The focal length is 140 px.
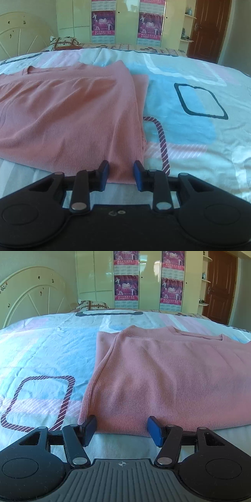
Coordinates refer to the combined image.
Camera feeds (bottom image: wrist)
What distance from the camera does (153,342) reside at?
26.1cm

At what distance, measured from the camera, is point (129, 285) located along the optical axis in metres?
2.008

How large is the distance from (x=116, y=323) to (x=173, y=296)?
2.254m

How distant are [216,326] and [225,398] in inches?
16.75

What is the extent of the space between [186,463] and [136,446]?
89 mm

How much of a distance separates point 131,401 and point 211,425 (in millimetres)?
101

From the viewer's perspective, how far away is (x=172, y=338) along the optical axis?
315 mm

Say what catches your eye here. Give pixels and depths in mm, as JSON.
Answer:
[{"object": "pillow", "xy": [91, 305], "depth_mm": 1448}, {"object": "cream headboard", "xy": [20, 309], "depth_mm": 772}]

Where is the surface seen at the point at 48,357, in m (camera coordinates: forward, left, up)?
(0.267, 0.158, 0.042)

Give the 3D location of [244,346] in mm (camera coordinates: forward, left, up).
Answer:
(314, -349, 94)

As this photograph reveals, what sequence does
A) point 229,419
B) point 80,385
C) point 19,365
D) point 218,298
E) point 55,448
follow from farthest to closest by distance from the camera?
1. point 218,298
2. point 19,365
3. point 80,385
4. point 229,419
5. point 55,448

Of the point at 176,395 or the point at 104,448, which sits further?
the point at 176,395

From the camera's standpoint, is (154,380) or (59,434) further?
(154,380)

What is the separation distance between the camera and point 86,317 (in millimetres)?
463

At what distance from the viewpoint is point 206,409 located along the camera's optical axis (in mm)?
156

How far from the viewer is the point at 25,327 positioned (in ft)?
1.381

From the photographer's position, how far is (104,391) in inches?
6.62

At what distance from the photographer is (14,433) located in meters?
0.134
